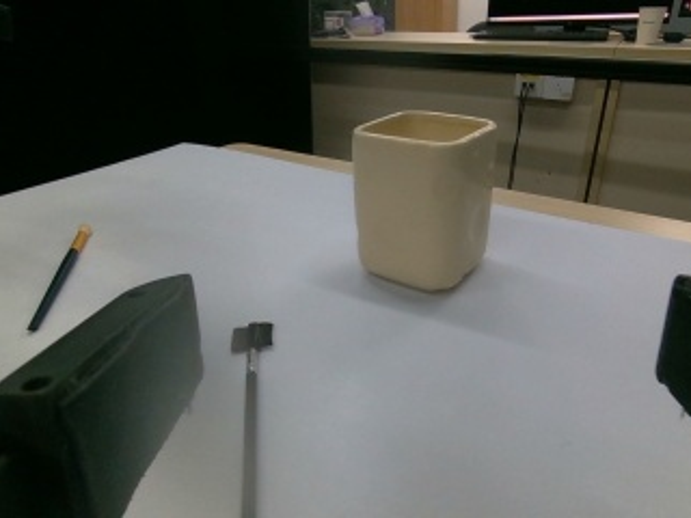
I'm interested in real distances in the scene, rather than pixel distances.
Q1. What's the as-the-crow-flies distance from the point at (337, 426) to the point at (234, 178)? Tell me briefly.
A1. My estimate is 0.41 m.

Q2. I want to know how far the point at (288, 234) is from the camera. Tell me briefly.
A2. That's 0.44 m.

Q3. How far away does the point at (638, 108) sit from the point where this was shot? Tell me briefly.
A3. That's 1.26 m.

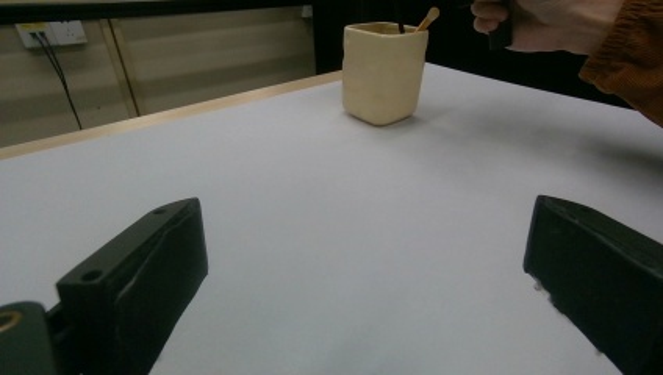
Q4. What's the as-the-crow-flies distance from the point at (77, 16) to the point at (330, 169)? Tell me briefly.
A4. My estimate is 0.91 m.

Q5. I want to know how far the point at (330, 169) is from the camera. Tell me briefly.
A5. That's 0.35 m.

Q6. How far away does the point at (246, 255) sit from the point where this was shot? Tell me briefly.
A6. That's 0.24 m.

